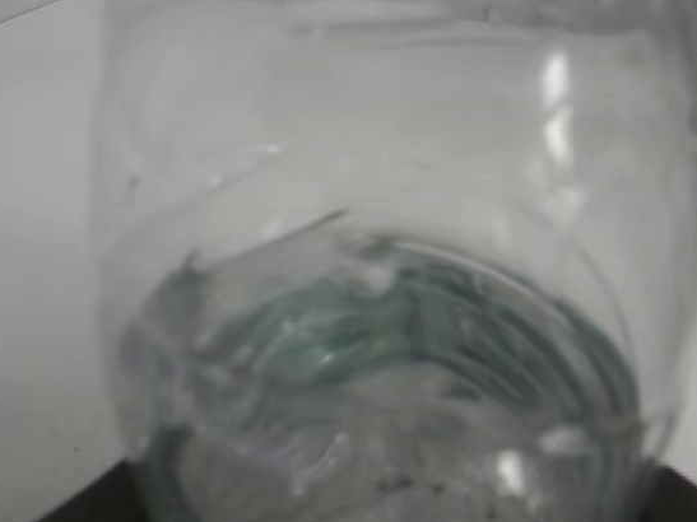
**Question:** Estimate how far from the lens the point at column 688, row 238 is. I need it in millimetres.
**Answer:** It's about 294 millimetres away.

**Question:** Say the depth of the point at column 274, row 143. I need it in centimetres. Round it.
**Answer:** Maybe 34 centimetres.

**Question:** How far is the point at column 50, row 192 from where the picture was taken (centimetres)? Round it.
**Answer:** It's roughly 31 centimetres from the lens.

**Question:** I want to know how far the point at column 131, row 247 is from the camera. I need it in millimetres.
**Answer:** Roughly 267 millimetres from the viewpoint.

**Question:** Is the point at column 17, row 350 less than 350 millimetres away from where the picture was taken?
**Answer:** yes

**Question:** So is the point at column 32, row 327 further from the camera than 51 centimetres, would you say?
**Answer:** no

